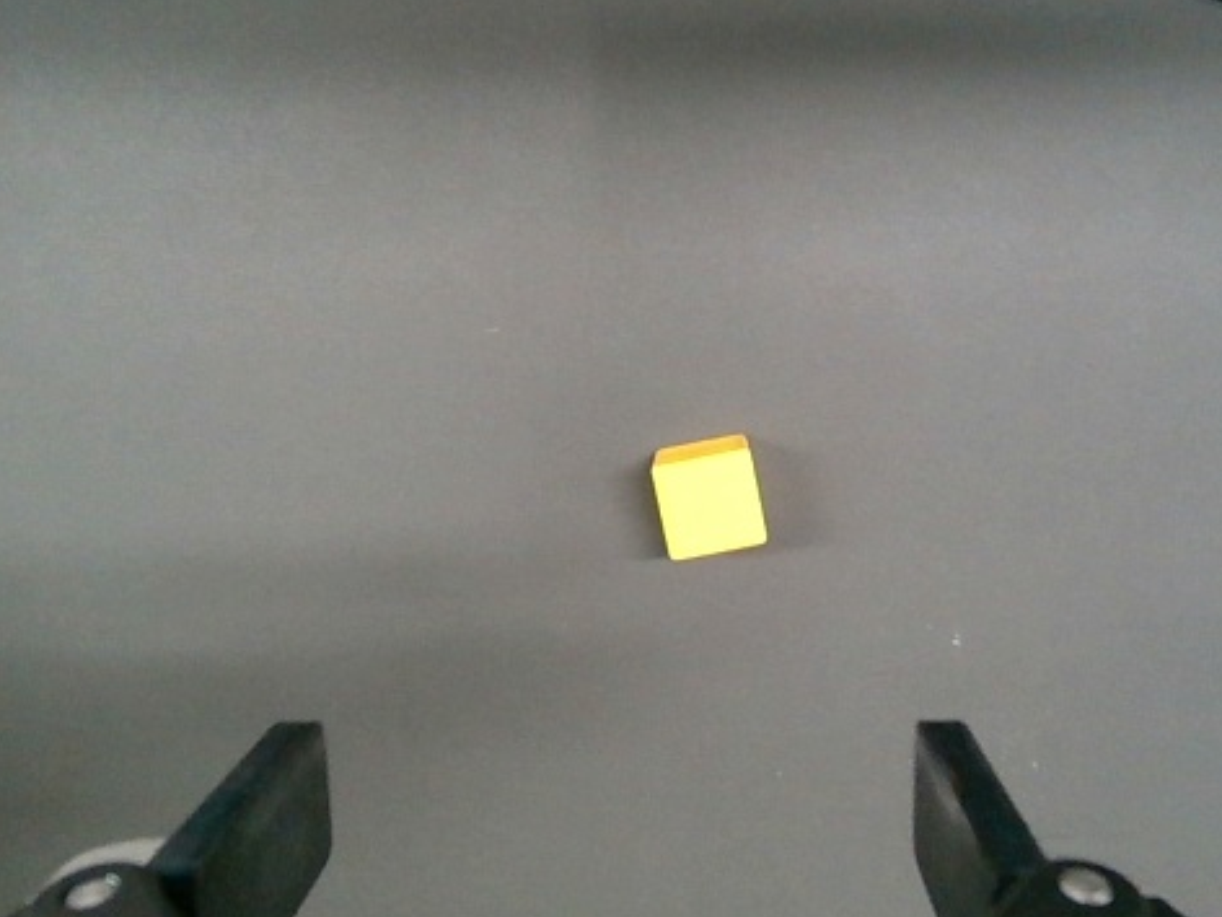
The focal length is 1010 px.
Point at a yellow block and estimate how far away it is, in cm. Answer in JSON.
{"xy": [710, 498], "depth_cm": 50.8}
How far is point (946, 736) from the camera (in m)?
0.14
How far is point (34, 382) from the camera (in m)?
0.56
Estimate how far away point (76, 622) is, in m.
0.57
